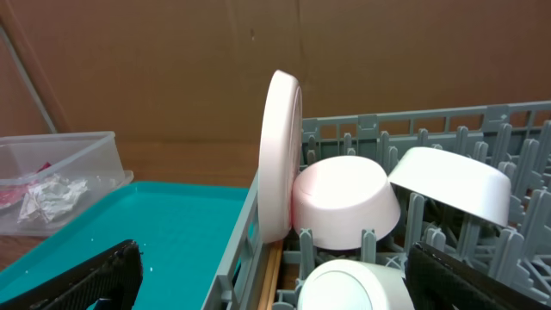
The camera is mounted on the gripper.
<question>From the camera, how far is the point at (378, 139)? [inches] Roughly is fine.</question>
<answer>18 in</answer>
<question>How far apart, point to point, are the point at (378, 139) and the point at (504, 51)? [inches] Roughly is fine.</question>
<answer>10 in</answer>
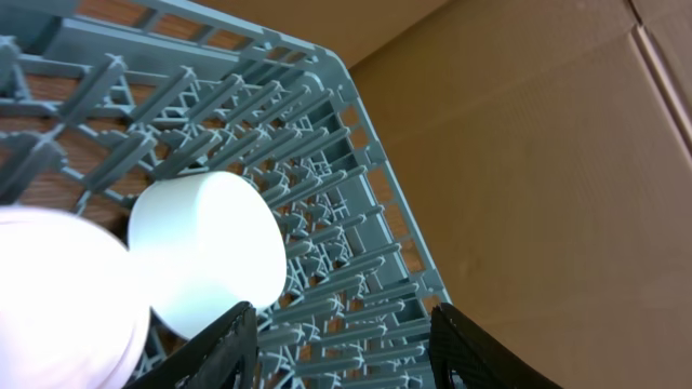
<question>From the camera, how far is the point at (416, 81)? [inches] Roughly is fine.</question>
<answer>27 in</answer>
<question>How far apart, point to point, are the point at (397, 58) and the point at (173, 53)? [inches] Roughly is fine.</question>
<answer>19 in</answer>
